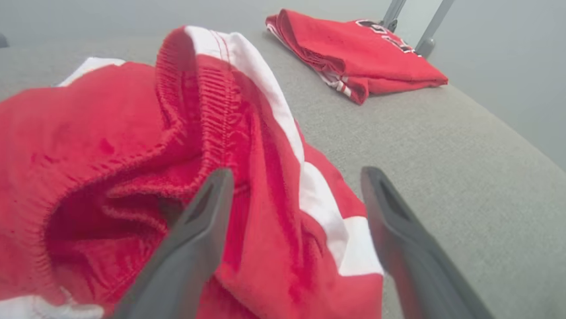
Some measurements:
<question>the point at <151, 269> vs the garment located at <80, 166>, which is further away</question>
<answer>The garment located at <80, 166>, I'd say.</answer>
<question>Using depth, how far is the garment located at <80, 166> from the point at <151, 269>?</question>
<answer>Estimated: 3.1 inches.</answer>
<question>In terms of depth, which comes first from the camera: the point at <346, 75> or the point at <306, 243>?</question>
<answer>That's the point at <306, 243>.</answer>
